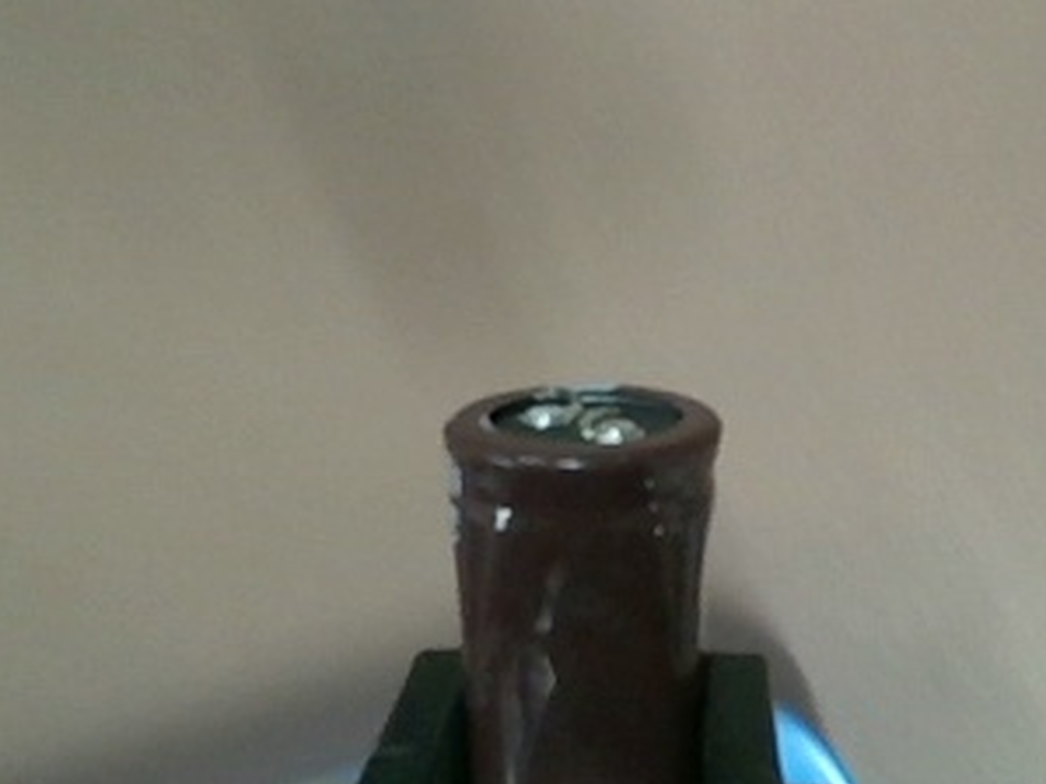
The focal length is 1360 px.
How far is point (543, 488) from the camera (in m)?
0.136
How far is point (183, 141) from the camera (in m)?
0.284
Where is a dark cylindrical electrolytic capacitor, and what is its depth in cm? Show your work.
Position in the image: (585, 481)
Opposite edges: (470, 694), (697, 694)
Size in pixels = 697 - 470 = 227 px
True size ~ 2.4 cm
Distance = focal length * true size / size in pixels = 1360 * 2.4 / 227 = 14.4 cm
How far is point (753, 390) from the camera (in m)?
0.287
